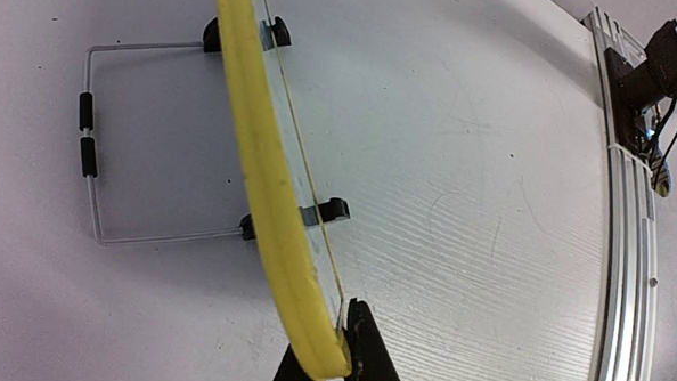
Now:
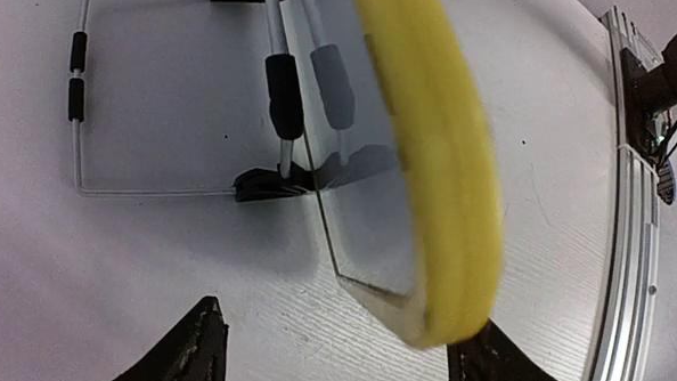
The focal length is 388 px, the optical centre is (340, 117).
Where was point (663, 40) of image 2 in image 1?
[646, 35]
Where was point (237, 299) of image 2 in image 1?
[252, 328]
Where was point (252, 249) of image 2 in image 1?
[262, 281]
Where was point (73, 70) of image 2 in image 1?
[83, 129]
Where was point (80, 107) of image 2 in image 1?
[93, 164]
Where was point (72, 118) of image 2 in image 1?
[86, 174]
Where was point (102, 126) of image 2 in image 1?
[114, 179]
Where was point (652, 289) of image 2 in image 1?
[653, 281]
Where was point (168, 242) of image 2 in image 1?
[185, 281]
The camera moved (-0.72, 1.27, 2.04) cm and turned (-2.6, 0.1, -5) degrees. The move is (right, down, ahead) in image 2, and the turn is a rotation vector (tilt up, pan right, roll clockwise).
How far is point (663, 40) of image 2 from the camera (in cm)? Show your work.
Match in image 1: (646, 35)
Lens distortion: too large to triangulate
Estimated depth ≈ 54.4 cm
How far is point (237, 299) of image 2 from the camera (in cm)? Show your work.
Match in image 1: (252, 328)
Lens distortion: too large to triangulate
Estimated depth ≈ 20.3 cm
